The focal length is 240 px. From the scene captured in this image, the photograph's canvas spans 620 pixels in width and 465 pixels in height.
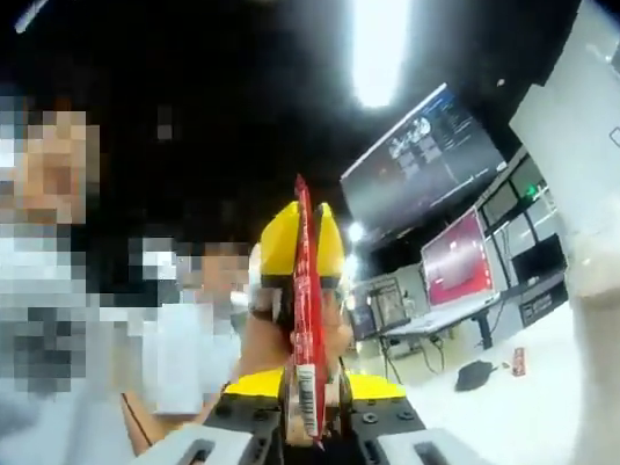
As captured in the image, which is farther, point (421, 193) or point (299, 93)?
point (299, 93)

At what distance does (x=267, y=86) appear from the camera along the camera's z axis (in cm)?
179.7

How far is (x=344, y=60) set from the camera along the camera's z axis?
5.338 feet

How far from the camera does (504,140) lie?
7.890ft

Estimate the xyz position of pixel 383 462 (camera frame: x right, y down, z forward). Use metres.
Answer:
(0.018, 0.056, 0.038)

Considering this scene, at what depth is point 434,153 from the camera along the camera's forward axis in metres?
0.668

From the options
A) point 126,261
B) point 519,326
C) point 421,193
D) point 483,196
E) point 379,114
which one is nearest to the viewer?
point 421,193

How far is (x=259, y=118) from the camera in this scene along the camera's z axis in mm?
2111

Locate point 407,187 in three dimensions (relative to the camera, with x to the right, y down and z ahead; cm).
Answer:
(32.0, -15.5, 76.0)

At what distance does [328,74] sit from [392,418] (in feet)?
7.223

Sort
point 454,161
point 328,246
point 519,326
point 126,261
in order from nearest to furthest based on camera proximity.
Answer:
point 328,246 < point 454,161 < point 519,326 < point 126,261

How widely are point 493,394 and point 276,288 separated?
0.341 metres

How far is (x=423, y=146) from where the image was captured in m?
0.699

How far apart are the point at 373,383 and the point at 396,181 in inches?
31.44

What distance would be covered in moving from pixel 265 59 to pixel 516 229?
4.142 m

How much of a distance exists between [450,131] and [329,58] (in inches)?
58.83

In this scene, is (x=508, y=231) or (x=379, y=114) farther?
(x=508, y=231)

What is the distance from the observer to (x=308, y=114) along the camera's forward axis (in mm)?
2160

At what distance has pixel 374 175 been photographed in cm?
88.2

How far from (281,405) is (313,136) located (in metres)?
2.591

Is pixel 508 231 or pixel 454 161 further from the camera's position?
pixel 508 231

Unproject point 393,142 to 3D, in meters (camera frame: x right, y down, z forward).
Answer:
(0.294, -0.330, 0.801)

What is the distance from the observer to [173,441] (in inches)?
1.57
